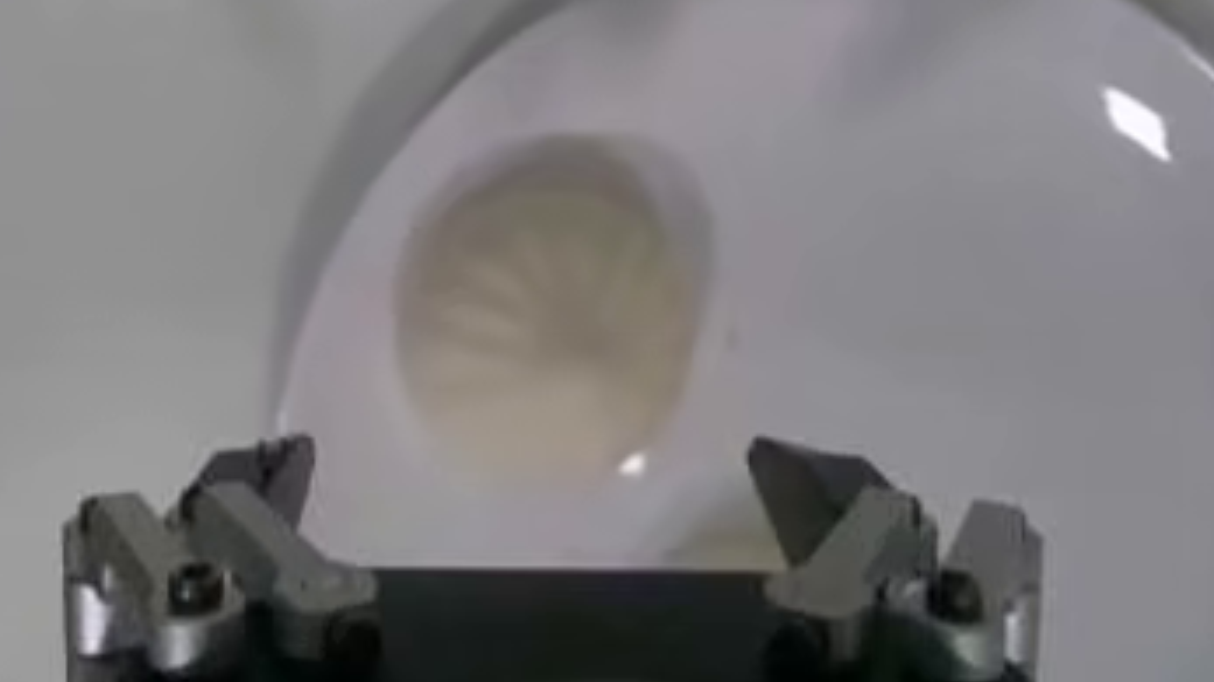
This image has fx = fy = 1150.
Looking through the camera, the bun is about 32.0 centimeters away.
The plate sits 33.3 centimeters from the camera.
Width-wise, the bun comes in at 8.7 centimeters.
